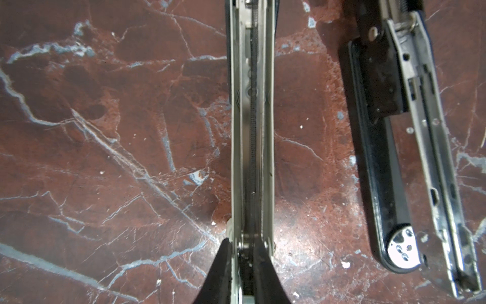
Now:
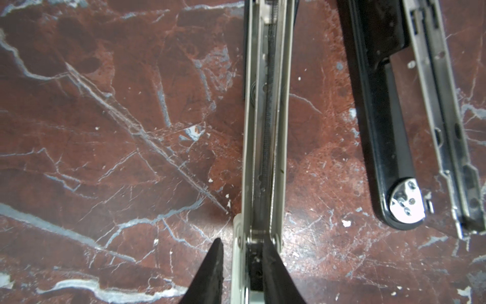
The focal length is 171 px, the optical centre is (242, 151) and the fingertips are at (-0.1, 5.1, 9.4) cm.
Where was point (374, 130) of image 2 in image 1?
[373, 179]
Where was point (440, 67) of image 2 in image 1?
[436, 132]
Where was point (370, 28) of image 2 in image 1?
[371, 87]
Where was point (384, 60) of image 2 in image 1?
[384, 117]
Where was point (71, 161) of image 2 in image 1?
[75, 204]
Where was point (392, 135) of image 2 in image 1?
[391, 185]
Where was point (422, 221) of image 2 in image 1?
[418, 266]
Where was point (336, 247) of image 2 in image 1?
[335, 287]
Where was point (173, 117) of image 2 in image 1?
[178, 162]
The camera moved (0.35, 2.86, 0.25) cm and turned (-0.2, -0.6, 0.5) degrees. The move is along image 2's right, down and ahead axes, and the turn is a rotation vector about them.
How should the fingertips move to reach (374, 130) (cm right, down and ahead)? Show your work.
In image 1: (373, 179)
Lens distortion: small
With the camera's turn undone = (373, 179) rotated by (0.2, 0.6, -0.5) degrees = (376, 177)
Shift in y = 177 - 130 = 47 px
Pixels from centre = 177 - 151 = 26 px
Depth = (focal length * move down - pixels from centre * move ahead) / shift = (171 * 2.86 - 26 * 0.25) / 47 = (489.06 - 6.5) / 47 = 482.56 / 47 = 10.3 cm
Right of the camera = (x - centre x) * depth / focal length = (374 - 242) * 10.3 / 171 = 8.0 cm
Down from the camera = (y - centre y) * depth / focal length = (130 - 151) * 10.3 / 171 = -1.3 cm
Offset = (right, down, depth) - fingertips = (8.0, -1.3, 10.3) - (-0.1, 5.1, 9.4) = (8.1, -6.4, 0.9) cm
Would the fingertips close on that exact spot? no
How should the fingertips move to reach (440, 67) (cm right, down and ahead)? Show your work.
In image 1: (436, 132)
Lens distortion: small
With the camera's turn undone = (436, 132) rotated by (0.2, 0.6, -0.5) degrees = (440, 129)
Shift in y = 129 - 67 = 62 px
Pixels from centre = 129 - 151 = -22 px
Depth = (focal length * move down - pixels from centre * move ahead) / shift = (171 * 2.86 - (-22) * 0.25) / 62 = (489.06 - (-5.5)) / 62 = 494.56 / 62 = 8.0 cm
Right of the camera: about 9.3 cm
Down from the camera: about -3.7 cm
Offset = (right, down, depth) - fingertips = (9.3, -3.7, 8.0) - (-0.1, 5.1, 9.4) = (9.4, -8.8, -1.4) cm
Would the fingertips close on that exact spot? no
